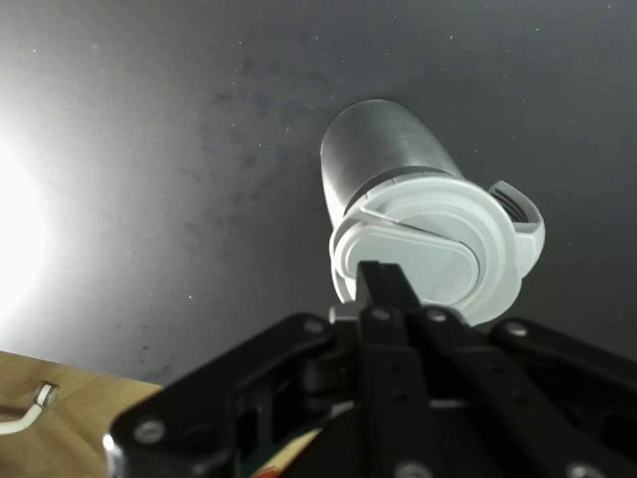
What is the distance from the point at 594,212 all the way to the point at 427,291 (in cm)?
32.4

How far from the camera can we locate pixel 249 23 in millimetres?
409

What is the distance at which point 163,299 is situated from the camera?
0.515 meters

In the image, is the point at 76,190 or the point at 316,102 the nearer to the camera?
the point at 316,102

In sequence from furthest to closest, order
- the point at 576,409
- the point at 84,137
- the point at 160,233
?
the point at 160,233 → the point at 84,137 → the point at 576,409

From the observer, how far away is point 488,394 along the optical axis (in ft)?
0.302

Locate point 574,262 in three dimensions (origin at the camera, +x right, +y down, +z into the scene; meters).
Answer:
(0.255, 0.024, 0.501)

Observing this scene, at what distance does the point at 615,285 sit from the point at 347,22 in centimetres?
37.5

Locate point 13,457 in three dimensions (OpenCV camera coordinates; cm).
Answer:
(-108.3, 77.5, 167.4)

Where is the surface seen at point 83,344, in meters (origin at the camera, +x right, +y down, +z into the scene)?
(-0.266, 0.119, 0.538)

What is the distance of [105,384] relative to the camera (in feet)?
5.079

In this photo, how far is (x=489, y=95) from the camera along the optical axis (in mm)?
435

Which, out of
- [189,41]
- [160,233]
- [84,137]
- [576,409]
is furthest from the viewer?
[160,233]

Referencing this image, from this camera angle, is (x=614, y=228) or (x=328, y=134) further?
(x=614, y=228)

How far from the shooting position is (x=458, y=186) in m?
0.224

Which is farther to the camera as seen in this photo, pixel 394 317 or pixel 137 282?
pixel 137 282

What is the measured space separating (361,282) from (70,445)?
6.154 ft

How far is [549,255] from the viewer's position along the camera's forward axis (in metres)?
0.499

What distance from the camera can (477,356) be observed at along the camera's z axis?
0.342 ft

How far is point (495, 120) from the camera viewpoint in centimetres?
44.4

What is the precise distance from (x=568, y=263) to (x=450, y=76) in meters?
0.227

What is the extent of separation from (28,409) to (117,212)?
146.3 centimetres

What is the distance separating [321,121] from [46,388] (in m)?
1.499
